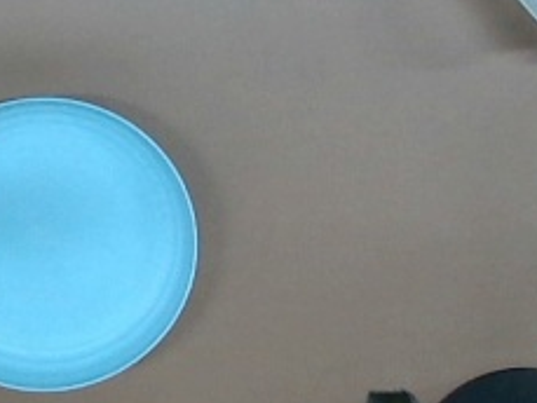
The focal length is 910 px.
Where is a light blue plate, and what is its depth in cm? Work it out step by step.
Position in the image: (45, 235)
Edges: (43, 99), (43, 390)
Span in pixels = 390 - 99 = 291 px
Real span ≈ 20.0 cm
Depth = focal length · real span / span in pixels = 910 · 20.0 / 291 = 62.5 cm
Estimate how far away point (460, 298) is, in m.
0.642
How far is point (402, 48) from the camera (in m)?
0.615
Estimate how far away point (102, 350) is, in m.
0.624
